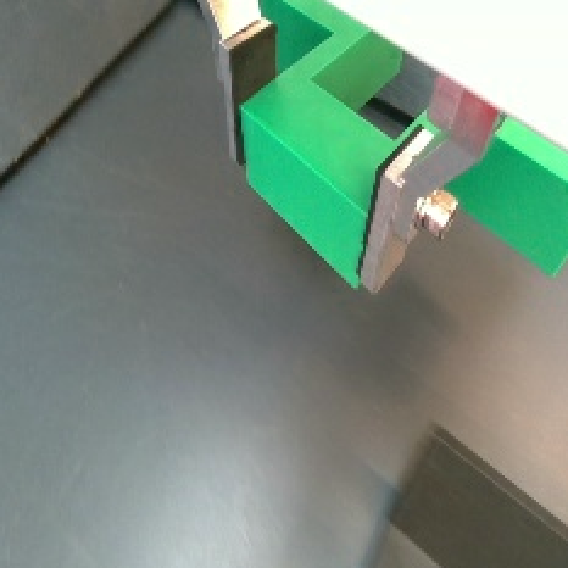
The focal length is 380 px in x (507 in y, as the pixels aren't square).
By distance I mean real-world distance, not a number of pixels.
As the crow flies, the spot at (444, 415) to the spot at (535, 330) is 6.6 cm.
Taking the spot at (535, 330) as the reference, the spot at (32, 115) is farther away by 4.3 cm.
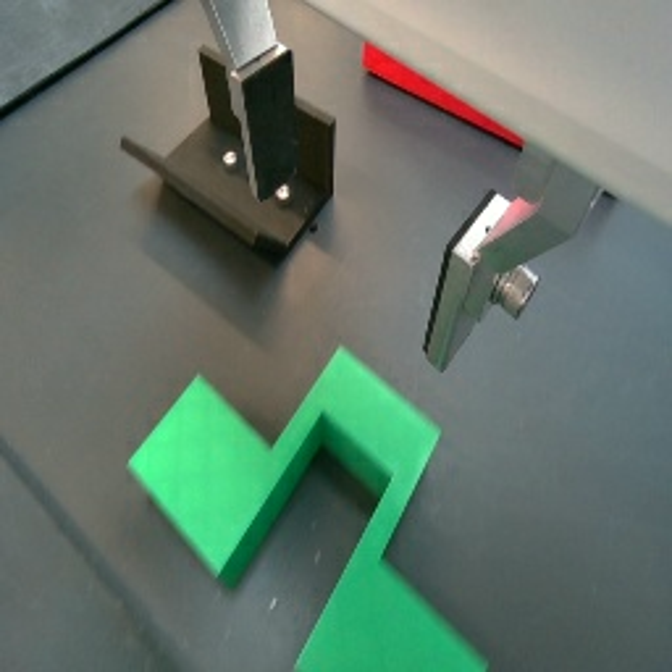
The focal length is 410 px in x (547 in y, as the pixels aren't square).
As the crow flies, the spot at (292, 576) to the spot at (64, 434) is 14.1 cm.
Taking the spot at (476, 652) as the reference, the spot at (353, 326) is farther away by 7.5 cm.
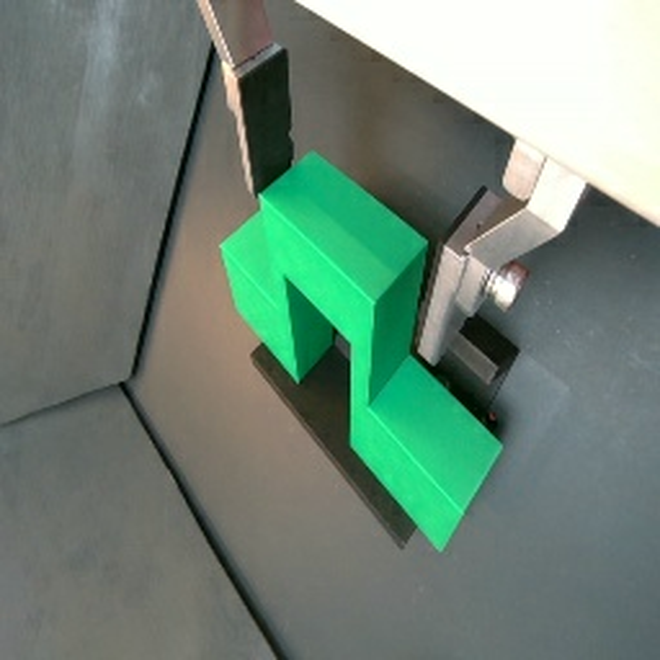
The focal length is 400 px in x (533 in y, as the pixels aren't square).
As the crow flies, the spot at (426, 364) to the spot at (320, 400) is 6.1 cm.
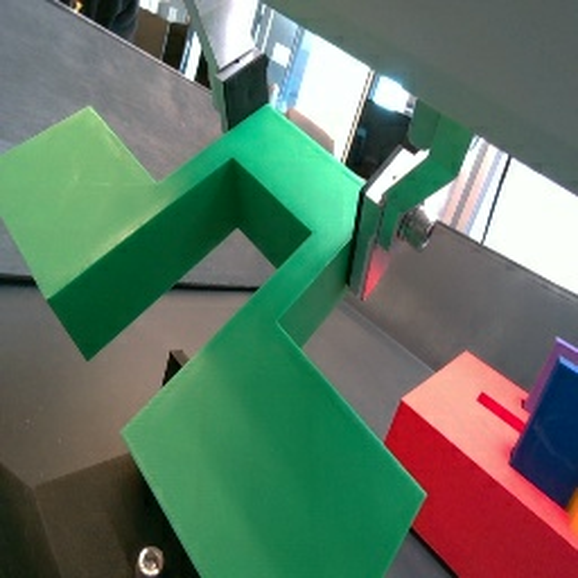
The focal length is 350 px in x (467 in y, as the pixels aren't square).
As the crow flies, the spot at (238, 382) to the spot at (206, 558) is 3.1 cm.
